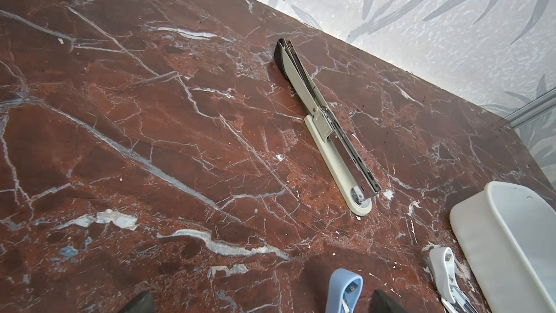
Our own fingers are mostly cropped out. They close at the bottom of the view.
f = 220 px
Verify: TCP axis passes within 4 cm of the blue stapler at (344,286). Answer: no
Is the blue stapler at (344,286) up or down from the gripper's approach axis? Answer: Move down.
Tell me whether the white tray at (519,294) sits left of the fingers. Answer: no
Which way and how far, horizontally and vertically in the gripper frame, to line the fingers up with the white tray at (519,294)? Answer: It's 12.1 in to the right and 5.7 in down in the gripper's frame.
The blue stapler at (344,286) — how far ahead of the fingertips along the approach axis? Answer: About 2.2 in along the axis.
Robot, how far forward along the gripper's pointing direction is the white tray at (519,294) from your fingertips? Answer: 4.4 in.
